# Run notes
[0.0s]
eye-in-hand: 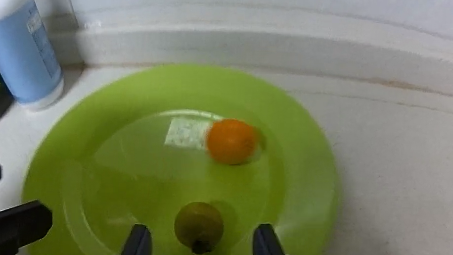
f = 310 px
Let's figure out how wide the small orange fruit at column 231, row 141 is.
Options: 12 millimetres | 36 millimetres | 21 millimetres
36 millimetres
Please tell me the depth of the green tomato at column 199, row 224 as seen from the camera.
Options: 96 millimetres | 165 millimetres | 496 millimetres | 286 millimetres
165 millimetres
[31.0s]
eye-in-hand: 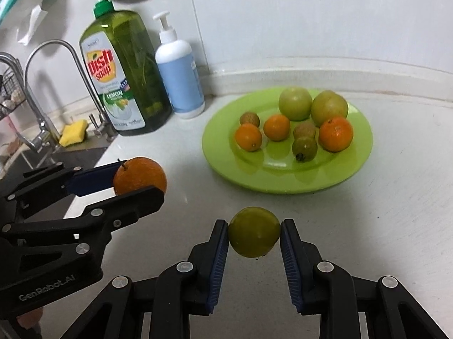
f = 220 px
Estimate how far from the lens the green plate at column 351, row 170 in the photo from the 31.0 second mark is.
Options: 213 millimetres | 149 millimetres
213 millimetres
